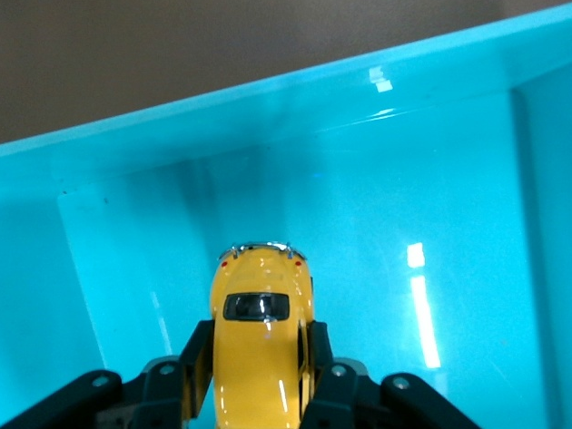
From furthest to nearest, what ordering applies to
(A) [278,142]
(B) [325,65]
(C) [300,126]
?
(A) [278,142] > (C) [300,126] > (B) [325,65]

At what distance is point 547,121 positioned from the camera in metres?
0.181

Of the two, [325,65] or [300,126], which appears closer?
[325,65]

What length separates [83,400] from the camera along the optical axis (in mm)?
99

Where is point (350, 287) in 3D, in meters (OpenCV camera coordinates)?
(0.041, 0.047, 0.226)

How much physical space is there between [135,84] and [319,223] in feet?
0.473

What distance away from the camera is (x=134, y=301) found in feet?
0.794

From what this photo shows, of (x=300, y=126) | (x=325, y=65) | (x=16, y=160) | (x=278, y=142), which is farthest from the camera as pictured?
(x=278, y=142)

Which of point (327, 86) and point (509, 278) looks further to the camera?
point (509, 278)

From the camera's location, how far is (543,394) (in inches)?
8.79

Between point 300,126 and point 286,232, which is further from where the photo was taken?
point 286,232

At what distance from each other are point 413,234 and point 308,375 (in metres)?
0.115

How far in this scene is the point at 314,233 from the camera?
223 millimetres

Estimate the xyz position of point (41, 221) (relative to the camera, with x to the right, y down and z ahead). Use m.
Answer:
(-0.157, 0.005, 0.224)

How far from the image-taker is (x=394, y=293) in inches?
8.83

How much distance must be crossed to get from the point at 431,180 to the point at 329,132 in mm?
68

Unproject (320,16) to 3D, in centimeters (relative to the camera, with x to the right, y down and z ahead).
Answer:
(2.0, -11.5, 20.3)

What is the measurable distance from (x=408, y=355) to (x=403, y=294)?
0.042 meters

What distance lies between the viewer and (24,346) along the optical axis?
194 mm

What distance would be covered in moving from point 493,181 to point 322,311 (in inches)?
5.19

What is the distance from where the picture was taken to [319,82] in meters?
0.137

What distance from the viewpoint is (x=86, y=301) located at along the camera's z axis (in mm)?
246

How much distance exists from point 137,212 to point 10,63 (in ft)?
0.406
